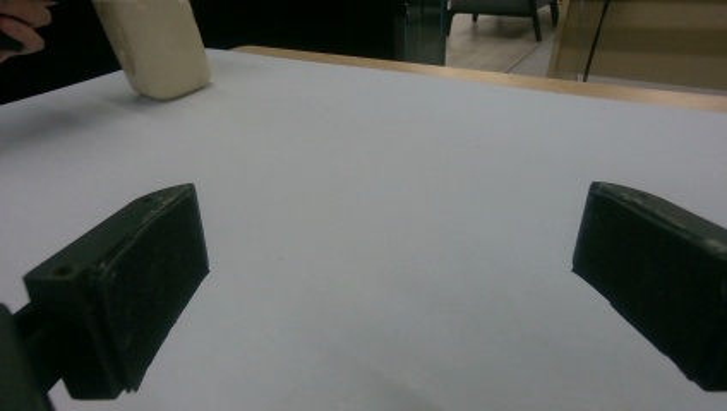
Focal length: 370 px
viewer distance to the spot at pixel <530, 278>: 184 mm
the cup at <155, 47> range from camera: 404 mm
range the cup at <155, 47> to the spot at pixel <528, 341>: 451 mm
the spot at pixel <563, 154> distance to camera: 272 mm
